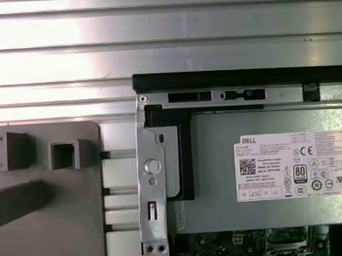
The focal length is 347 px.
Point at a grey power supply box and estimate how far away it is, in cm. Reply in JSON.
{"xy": [276, 180], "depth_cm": 22.3}
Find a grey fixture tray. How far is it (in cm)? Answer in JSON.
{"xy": [19, 154], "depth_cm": 35.4}
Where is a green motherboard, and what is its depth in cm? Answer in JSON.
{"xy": [250, 247], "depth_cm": 35.9}
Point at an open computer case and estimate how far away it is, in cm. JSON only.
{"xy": [263, 79], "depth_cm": 21.3}
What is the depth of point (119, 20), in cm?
38.4
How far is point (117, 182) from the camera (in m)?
0.38
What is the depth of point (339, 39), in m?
0.39
